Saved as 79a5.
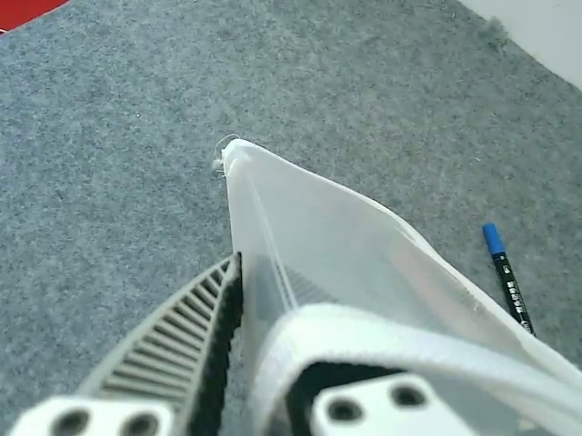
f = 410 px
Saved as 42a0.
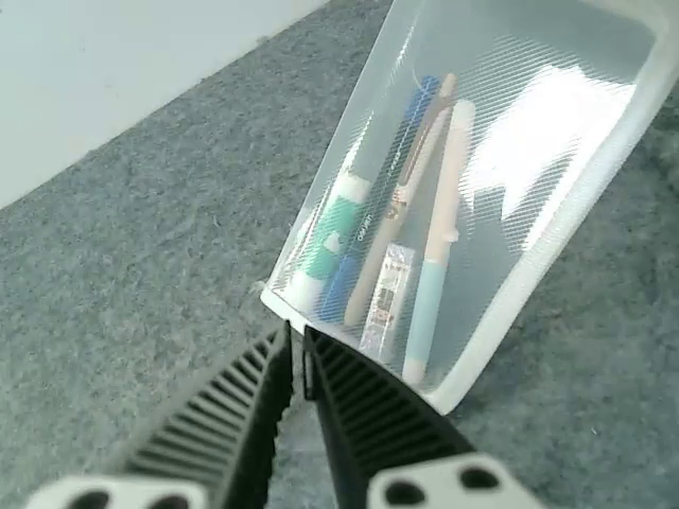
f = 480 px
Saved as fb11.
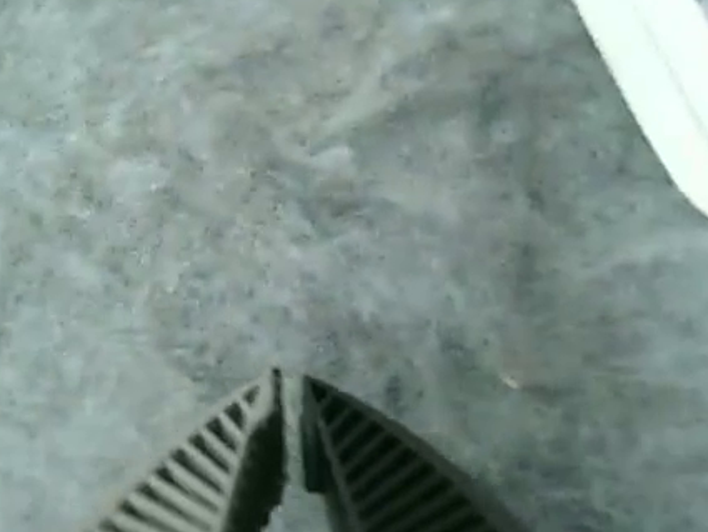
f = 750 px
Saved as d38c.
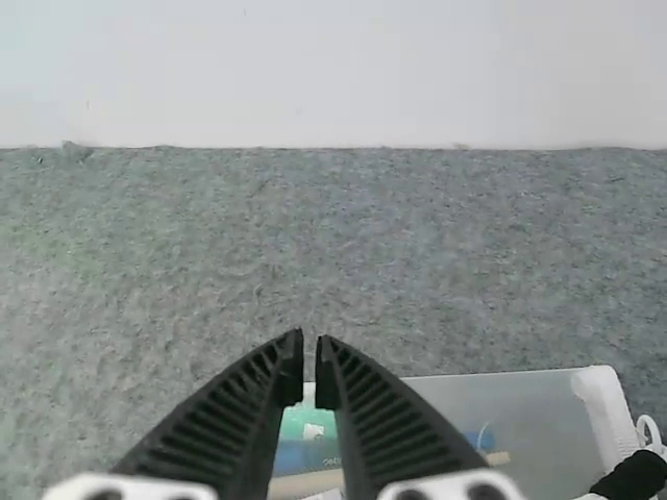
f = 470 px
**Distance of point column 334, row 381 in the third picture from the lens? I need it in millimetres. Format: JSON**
{"estimate_mm": 162}

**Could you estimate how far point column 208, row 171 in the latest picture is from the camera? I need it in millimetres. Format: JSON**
{"estimate_mm": 497}

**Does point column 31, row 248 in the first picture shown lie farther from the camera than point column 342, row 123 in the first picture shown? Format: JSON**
{"estimate": false}

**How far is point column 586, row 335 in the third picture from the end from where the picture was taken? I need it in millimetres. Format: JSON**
{"estimate_mm": 247}

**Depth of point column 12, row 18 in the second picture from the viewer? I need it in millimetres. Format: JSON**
{"estimate_mm": 363}

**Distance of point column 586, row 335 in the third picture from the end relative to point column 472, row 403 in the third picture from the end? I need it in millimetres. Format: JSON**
{"estimate_mm": 68}

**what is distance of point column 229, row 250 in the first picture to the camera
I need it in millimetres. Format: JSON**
{"estimate_mm": 320}

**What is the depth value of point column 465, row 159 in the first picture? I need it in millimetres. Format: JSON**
{"estimate_mm": 377}

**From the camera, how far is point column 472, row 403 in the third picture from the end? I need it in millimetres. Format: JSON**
{"estimate_mm": 245}

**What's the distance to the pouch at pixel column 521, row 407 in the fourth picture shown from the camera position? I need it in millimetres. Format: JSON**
{"estimate_mm": 285}

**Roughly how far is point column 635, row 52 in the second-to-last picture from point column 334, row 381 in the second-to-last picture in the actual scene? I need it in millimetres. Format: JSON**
{"estimate_mm": 94}

